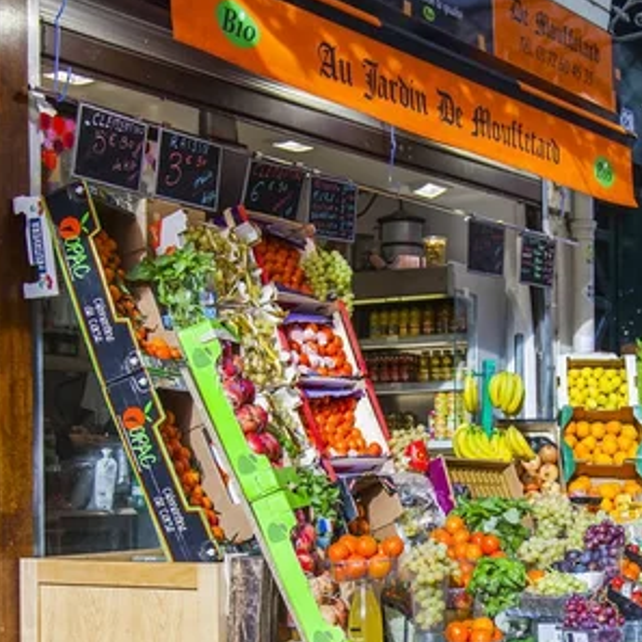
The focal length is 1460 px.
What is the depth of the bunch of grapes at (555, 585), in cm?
523.0
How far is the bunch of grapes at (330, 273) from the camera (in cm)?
778.1
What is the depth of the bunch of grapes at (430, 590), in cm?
546.9
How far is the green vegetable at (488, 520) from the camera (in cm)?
638.7
